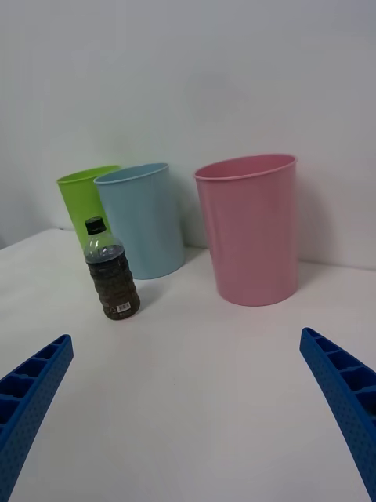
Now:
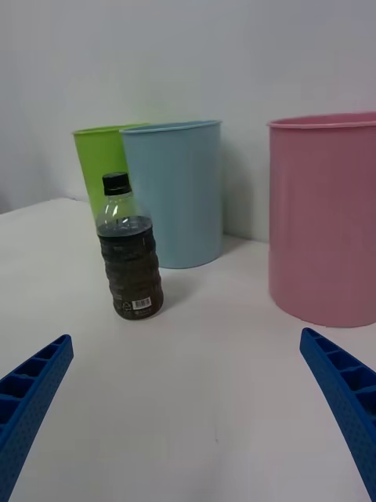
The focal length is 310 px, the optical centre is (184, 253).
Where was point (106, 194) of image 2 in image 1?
[89, 233]
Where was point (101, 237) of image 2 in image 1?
[89, 263]
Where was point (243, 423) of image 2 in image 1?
[191, 372]
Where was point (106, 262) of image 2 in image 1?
[95, 280]
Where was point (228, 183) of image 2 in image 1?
[184, 207]
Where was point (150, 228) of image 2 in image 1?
[122, 253]
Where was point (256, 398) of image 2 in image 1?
[201, 357]
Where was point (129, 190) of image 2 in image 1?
[105, 229]
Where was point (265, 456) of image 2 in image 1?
[203, 386]
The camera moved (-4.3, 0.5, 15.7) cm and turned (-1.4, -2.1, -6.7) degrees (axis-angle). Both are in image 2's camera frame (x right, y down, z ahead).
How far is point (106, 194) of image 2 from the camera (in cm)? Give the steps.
In image 1: (89, 233)
Lens distortion: small
With the camera's turn undone = (89, 233) rotated by (1.4, 2.1, 6.7) degrees = (104, 215)
Parallax in y = 215 - 194 = 21 px
Pixels from centre = 215 - 253 = -38 px
Depth = (focal length * move down - pixels from centre * move ahead) / parallax = (310 * 0.5 - (-38) * 15.7) / 21 = (155 - (-596.6)) / 21 = 751.6 / 21 = 35.8 cm
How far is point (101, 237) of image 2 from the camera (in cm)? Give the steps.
In image 1: (89, 263)
Lens distortion: small
With the camera's turn undone = (89, 263) rotated by (1.4, 2.1, 6.7) degrees = (101, 245)
Parallax in y = 245 - 237 = 8 px, too small to triangulate
Estimated depth: about 36.0 cm
